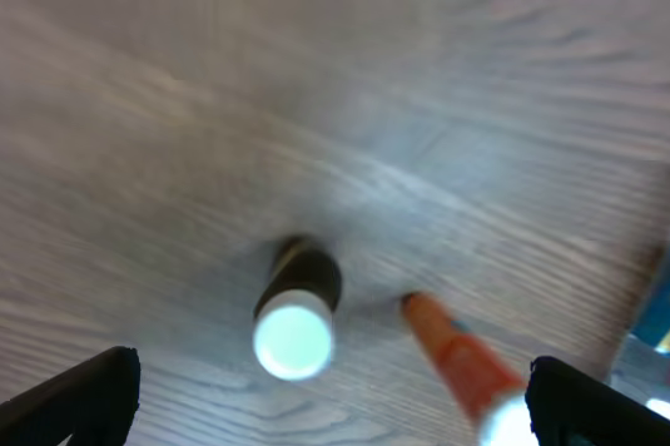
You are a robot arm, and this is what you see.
How much reach is still needed along the approach axis to get level with the white cap at x=293, y=333? A rough figure will do. Don't use digits. -> four centimetres
Before grasping the white cap at x=293, y=333, does the gripper need to go left? (Y/N) -> Y
